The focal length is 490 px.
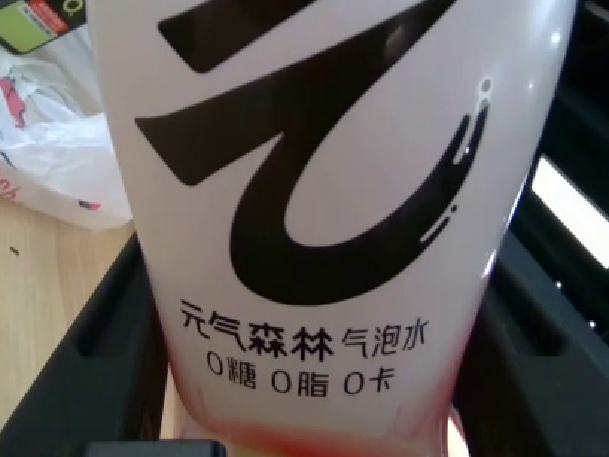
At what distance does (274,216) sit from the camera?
65mm

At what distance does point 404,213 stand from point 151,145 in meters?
0.04

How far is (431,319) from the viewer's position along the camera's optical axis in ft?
0.25

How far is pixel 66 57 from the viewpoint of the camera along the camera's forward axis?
40.7 cm

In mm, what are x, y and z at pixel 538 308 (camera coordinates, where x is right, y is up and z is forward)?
(42, -15, 90)

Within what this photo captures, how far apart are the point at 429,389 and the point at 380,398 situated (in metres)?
0.01

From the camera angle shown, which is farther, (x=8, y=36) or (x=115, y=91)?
(x=8, y=36)

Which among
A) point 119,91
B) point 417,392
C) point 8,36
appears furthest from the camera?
point 8,36

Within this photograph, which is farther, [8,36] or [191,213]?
[8,36]

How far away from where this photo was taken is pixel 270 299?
0.07 meters

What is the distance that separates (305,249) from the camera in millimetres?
67

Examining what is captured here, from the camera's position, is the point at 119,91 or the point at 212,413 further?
the point at 212,413

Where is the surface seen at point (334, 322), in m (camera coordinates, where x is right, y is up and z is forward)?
(0.004, -0.014, 0.073)

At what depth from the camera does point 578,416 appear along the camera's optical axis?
72mm

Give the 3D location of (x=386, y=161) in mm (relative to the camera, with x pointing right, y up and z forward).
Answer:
(10, 8, 61)

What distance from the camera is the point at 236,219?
0.217ft

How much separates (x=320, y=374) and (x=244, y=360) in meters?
0.01

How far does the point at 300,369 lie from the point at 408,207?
0.03 metres

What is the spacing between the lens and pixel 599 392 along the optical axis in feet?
0.25

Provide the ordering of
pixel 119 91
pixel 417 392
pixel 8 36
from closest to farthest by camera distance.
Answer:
pixel 119 91 < pixel 417 392 < pixel 8 36

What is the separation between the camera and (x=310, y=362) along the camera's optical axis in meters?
0.08
